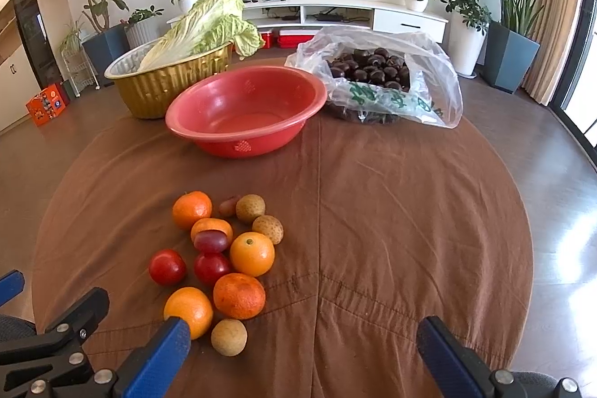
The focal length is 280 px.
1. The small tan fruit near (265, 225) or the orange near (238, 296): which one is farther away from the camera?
That's the small tan fruit.
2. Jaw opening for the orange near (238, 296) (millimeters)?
I'd put it at 38 mm.
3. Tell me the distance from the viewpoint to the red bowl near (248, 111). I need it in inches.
14 in.
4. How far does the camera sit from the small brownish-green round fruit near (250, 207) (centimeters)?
I'd estimate 24 cm.
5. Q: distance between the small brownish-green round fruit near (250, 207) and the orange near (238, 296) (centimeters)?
~9 cm
